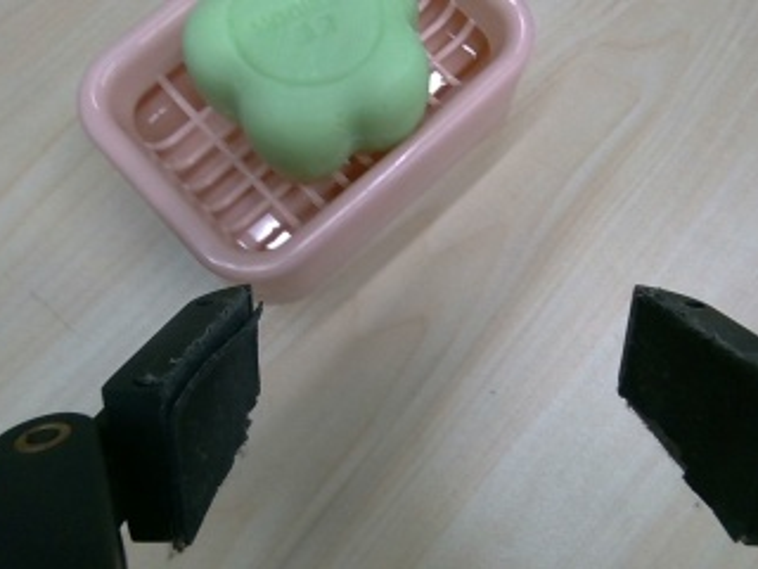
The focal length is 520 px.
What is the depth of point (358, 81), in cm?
12.5
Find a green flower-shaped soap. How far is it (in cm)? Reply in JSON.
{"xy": [309, 67], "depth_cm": 12.5}
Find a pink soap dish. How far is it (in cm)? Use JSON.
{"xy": [271, 231], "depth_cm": 15.4}
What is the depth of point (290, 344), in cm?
16.6
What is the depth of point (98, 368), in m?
0.162
